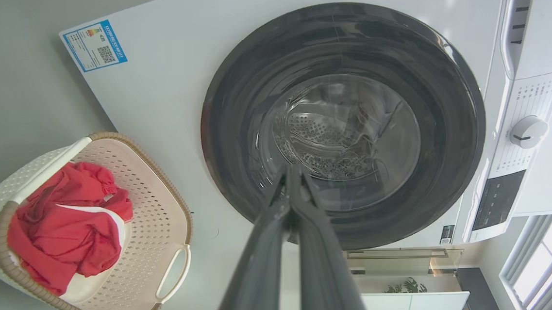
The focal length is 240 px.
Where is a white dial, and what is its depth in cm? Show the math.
Location: (528, 132)
Edge pixels: (518, 145), (538, 117)
Span in the image = √((538 - 518)² + (145 - 117)²) = 34 px
Actual span ≈ 5.5 cm
Depth = focal length · actual span / span in the image = 240 · 5.5 / 34 = 38.8 cm
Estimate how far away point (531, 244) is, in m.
2.083
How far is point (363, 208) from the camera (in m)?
0.523
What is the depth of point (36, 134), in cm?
38.3
